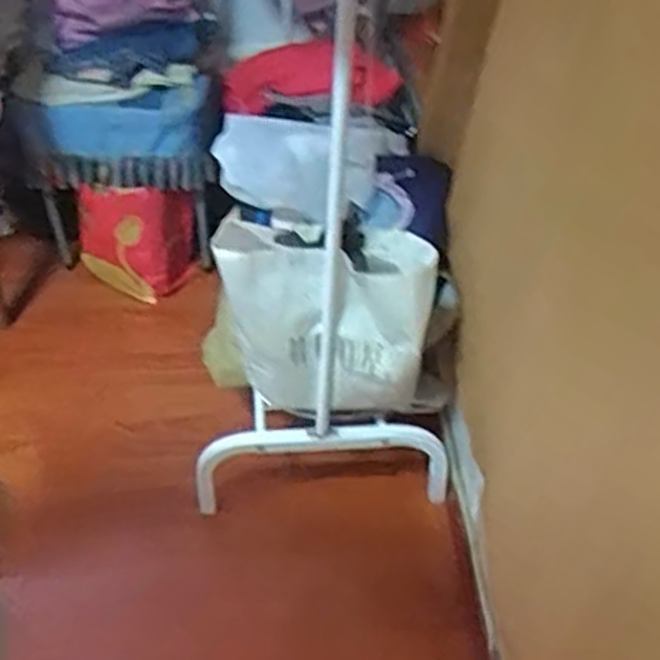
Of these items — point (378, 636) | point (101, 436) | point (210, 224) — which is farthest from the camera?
point (210, 224)

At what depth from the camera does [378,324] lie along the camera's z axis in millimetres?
1111

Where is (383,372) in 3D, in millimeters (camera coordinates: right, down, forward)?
(75, 60, 1157)

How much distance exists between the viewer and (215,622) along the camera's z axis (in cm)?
128.6

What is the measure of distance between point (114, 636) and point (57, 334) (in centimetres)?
70.2

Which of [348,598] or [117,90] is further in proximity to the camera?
[117,90]

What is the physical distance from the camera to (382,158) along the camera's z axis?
130.5 cm

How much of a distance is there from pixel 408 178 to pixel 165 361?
0.646 meters

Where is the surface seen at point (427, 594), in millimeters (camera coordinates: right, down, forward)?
(152, 409, 1273)

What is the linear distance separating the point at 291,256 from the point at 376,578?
551 millimetres

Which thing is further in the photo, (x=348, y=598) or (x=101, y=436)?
(x=101, y=436)

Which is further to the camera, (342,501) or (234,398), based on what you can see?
(234,398)

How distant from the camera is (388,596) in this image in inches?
50.65

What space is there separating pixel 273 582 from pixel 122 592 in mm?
239

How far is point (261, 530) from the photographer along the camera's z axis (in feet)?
4.562

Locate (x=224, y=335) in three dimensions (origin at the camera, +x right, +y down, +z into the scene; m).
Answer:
(-0.173, 0.009, 1.365)

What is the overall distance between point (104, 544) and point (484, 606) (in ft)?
2.039

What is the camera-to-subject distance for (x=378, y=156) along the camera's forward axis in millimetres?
1307

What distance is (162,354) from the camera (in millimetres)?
1672

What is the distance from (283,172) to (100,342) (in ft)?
2.159

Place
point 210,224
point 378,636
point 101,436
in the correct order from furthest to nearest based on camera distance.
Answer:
1. point 210,224
2. point 101,436
3. point 378,636

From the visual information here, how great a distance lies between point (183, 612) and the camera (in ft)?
4.255

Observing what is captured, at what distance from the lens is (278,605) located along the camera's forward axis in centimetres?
130.2
